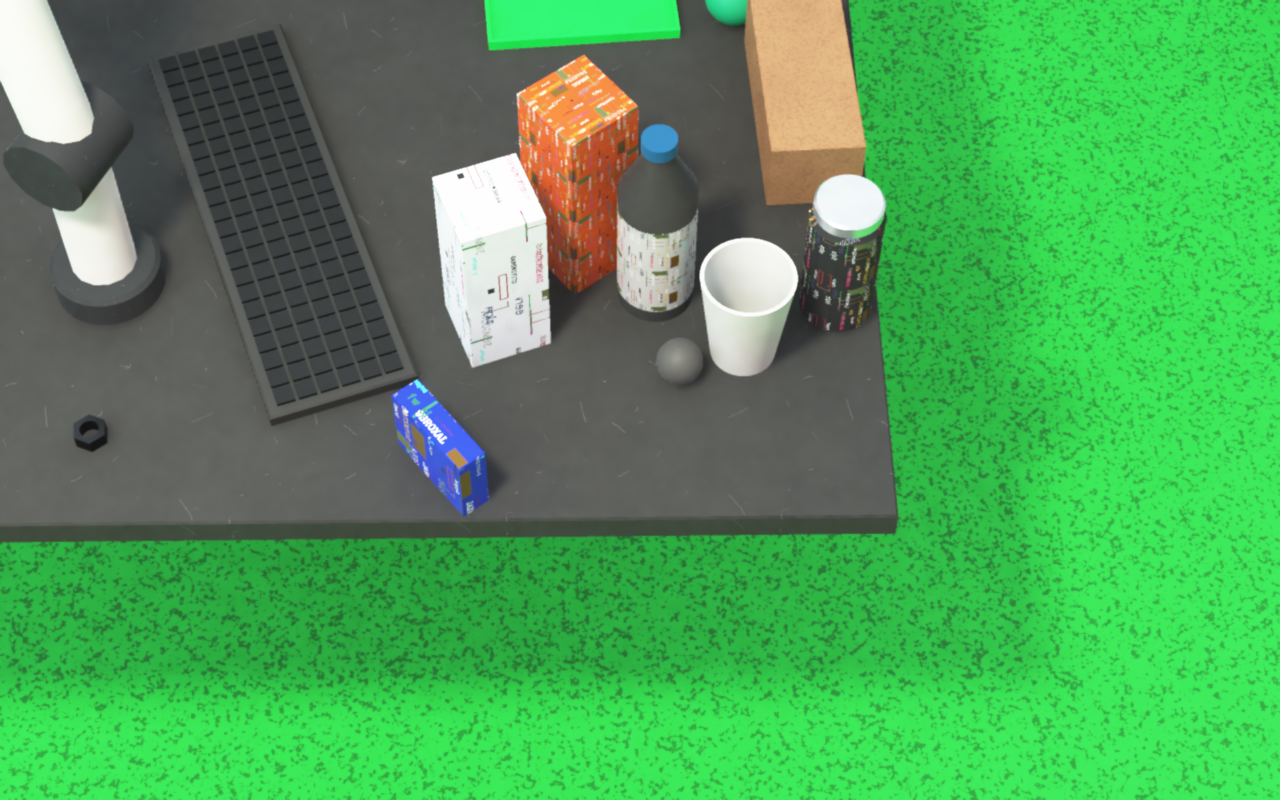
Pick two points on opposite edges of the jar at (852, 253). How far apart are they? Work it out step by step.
Physical size ≈ 6.2 cm
Edges: (805, 248), (879, 257)
Size in pixels = √((879 − 805)² + (257 − 248)²) = 75 px
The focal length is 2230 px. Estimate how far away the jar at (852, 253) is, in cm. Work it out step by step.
Distance from the camera = focal length × physical size ÷ size in pixels = 2230 × 6.2 ÷ 75 = 184.3 cm
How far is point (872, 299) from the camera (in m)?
1.930
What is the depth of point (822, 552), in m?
2.607
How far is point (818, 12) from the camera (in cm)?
205.1
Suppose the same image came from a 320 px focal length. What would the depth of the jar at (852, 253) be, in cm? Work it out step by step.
Distance from the camera = focal length × physical size ÷ size in pixels = 320 × 6.2 ÷ 75 = 26.5 cm
